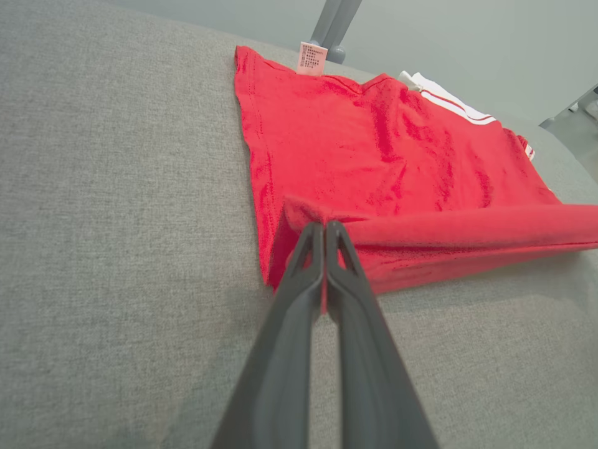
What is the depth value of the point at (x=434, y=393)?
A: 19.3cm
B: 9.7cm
A
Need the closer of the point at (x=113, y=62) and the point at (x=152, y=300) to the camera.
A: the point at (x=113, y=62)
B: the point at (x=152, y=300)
B
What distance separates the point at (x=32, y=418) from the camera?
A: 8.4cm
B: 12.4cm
B
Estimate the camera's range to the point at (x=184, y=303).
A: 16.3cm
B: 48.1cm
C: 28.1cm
A
